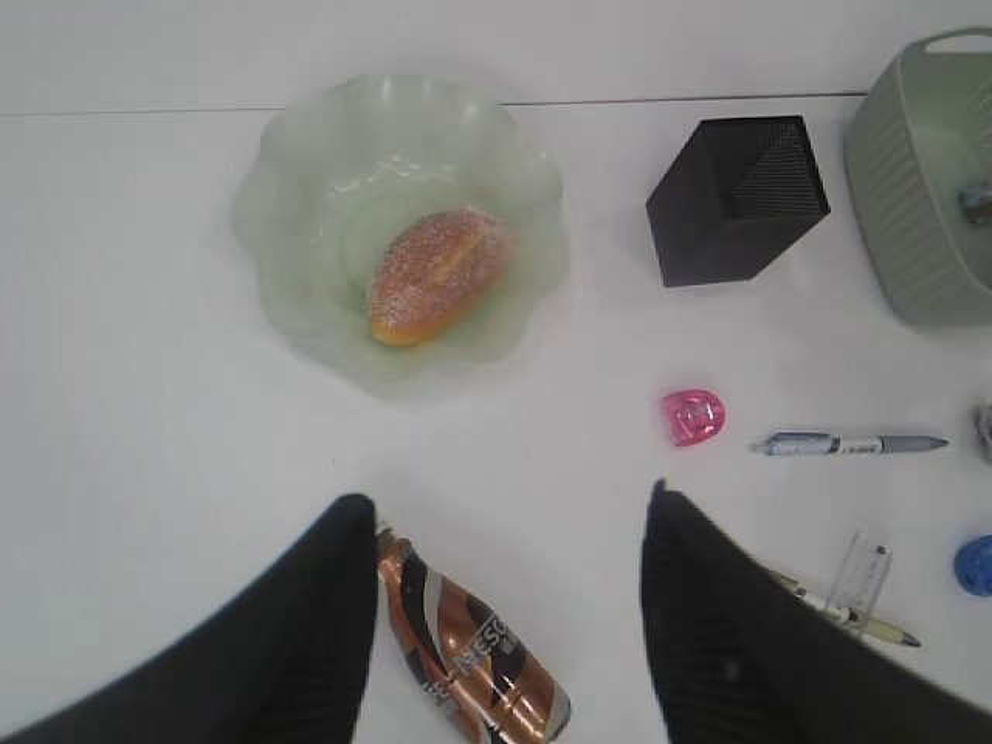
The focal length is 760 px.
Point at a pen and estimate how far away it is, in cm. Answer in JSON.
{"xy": [786, 442], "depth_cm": 53.3}
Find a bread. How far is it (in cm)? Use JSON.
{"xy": [442, 264], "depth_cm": 47.9}
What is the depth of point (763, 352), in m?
0.56
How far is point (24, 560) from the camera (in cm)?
45.2
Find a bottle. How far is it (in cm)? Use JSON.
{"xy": [467, 659], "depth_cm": 41.5}
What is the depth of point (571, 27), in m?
0.62
